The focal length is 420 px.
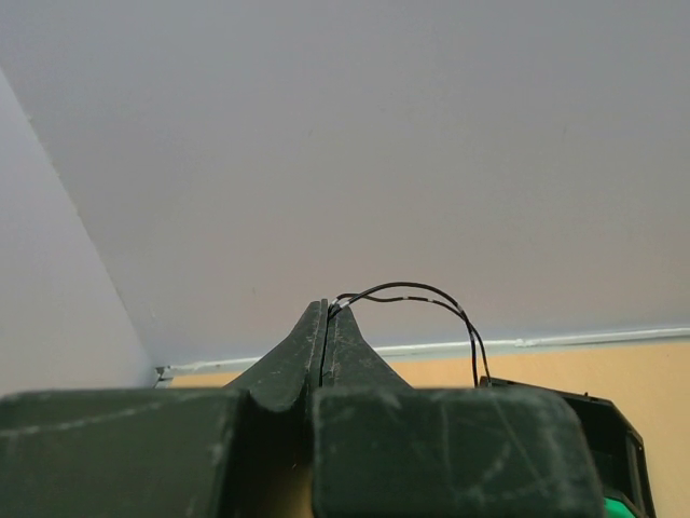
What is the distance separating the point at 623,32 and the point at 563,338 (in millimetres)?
425

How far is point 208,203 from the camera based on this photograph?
57.4 centimetres

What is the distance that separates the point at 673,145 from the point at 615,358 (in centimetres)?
30.1

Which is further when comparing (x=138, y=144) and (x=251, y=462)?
(x=138, y=144)

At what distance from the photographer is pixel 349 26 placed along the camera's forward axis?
1.496ft

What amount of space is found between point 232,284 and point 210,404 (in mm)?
633

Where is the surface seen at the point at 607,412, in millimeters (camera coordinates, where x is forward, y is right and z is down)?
(461, 287, 163)

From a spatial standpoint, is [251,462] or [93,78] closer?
[251,462]

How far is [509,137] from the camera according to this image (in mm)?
513

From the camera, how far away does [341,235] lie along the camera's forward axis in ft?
1.947

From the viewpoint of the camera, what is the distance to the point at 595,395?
56.1 centimetres

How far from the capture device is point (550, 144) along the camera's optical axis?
1.691ft

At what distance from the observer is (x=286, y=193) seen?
0.563 meters

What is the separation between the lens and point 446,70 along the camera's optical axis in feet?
1.563

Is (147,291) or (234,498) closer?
(234,498)

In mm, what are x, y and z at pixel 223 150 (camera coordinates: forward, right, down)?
(535, -158, -145)

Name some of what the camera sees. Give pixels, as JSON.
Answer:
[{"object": "thin black wire", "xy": [415, 289]}]

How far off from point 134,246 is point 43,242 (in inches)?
4.52
